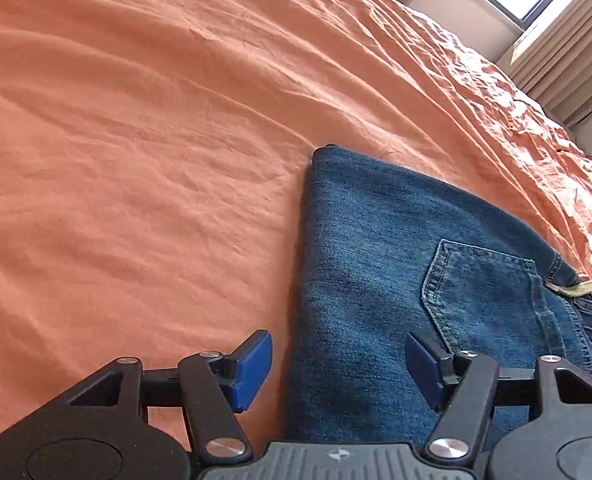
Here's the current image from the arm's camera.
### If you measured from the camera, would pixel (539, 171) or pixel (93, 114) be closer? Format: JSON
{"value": "pixel (93, 114)"}

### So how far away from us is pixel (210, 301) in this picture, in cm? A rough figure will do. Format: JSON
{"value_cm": 19}

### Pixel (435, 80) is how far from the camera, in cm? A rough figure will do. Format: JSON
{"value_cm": 58}

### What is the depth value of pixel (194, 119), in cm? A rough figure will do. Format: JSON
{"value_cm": 25}

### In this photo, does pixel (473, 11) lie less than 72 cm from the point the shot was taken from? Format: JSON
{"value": false}

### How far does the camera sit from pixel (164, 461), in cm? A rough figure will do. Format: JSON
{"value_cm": 5}

